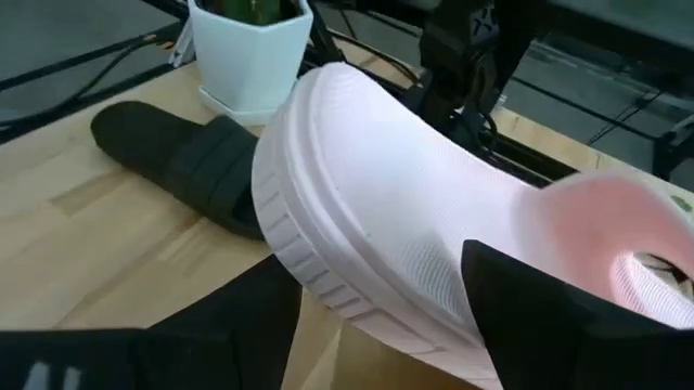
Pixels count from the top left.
farther from camera: the spot at pixel 348,46 or the spot at pixel 121,256?
the spot at pixel 348,46
farther from camera: the spot at pixel 39,283 or the spot at pixel 336,23?
the spot at pixel 336,23
farther from camera: the spot at pixel 182,319 or the spot at pixel 264,30?
the spot at pixel 264,30
Quick one: depth of the spot at pixel 143,224?
33.7cm
